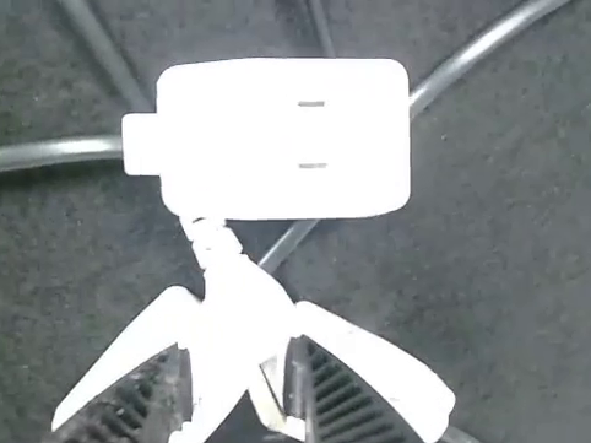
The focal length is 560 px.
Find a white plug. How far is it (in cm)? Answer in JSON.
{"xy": [250, 140], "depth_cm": 10.8}
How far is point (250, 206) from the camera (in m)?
0.112
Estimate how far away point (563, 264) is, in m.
0.159
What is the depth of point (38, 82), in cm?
11.9
